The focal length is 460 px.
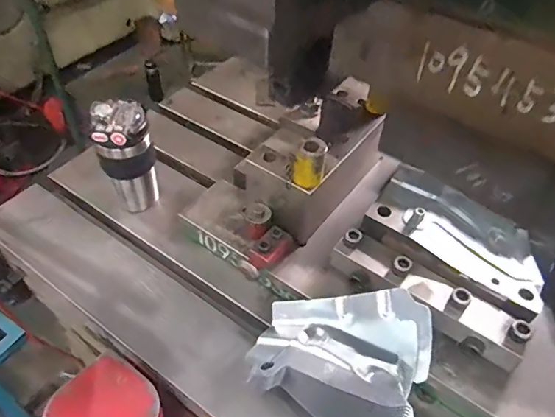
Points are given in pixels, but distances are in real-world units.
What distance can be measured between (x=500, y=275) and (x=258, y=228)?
13.22 inches

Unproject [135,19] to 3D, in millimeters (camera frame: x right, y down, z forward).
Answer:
(-746, -992, 2430)

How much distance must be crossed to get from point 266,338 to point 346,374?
12.0cm

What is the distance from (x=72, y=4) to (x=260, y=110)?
5.185 feet

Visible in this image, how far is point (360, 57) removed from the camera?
0.423m

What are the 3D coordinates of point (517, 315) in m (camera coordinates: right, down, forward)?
(0.290, 0.130, 0.567)

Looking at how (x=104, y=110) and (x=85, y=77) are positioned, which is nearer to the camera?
(x=104, y=110)

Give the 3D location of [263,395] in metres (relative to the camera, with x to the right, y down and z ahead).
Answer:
(-0.017, 0.232, 0.574)

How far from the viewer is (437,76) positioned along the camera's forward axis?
1.291 ft

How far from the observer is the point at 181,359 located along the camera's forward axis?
615 mm

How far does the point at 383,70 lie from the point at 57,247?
1.863ft

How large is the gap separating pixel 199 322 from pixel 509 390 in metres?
0.400

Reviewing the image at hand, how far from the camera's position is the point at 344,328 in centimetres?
57.0

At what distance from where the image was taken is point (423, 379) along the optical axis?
21.94 inches

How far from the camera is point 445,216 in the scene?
2.107 ft

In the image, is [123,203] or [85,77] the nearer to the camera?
[123,203]

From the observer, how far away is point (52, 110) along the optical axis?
7.483ft

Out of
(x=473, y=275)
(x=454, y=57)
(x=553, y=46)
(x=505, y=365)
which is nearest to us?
(x=553, y=46)

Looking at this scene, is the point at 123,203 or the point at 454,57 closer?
the point at 454,57

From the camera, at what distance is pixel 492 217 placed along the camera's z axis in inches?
26.24

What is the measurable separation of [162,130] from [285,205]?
286 mm

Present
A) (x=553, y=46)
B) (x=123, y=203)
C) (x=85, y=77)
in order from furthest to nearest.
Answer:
(x=85, y=77)
(x=123, y=203)
(x=553, y=46)

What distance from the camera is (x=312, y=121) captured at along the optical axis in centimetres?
82.6
